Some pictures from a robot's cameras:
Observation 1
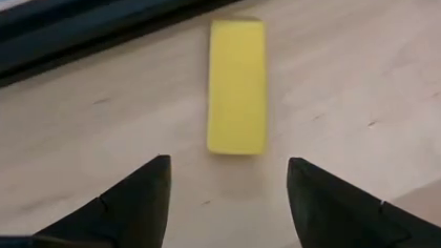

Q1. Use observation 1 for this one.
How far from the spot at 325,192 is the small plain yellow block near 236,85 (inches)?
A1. ~2.5 inches

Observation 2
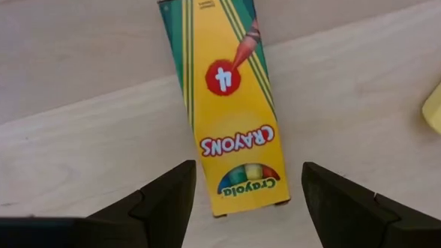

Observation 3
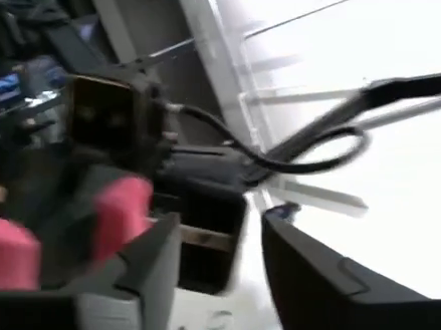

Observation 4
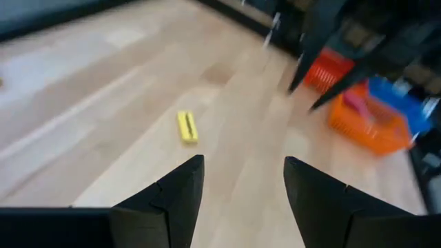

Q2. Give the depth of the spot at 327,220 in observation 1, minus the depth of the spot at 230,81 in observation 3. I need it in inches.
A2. -115.1 inches

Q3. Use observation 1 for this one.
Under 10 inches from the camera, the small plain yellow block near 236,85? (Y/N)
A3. Y

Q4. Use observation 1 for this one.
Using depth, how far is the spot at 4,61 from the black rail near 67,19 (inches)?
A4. ~1.1 inches

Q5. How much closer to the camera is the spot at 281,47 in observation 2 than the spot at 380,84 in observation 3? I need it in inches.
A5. 21.8 inches

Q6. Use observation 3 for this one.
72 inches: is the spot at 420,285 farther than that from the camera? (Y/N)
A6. Y

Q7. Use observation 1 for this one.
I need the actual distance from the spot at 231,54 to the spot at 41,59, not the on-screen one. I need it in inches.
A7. ~2.9 inches

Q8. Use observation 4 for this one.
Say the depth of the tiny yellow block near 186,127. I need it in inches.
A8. ~12.7 inches

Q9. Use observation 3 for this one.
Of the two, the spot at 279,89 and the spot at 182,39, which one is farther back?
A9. The spot at 182,39

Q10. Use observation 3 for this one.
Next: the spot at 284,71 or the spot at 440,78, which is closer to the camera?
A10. The spot at 440,78

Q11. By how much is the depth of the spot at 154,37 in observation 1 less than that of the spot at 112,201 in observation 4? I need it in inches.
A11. 3.7 inches

